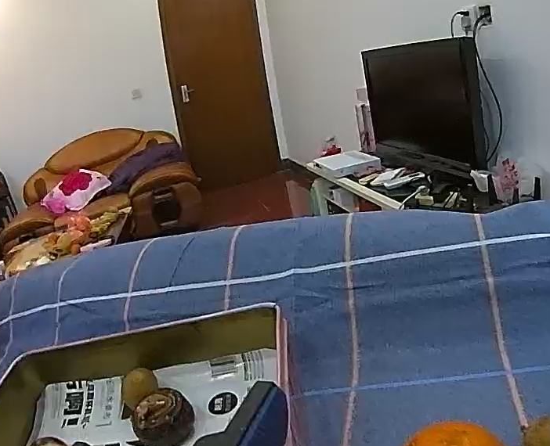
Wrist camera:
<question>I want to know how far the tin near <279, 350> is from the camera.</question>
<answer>23.5 cm.</answer>
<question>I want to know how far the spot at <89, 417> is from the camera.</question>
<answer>28.9 cm.</answer>
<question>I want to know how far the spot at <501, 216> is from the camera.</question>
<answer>29.8 cm.</answer>
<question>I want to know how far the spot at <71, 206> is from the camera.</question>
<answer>317.4 cm.</answer>
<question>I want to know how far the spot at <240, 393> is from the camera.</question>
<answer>28.1 cm.</answer>
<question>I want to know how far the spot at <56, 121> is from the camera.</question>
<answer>390.2 cm.</answer>
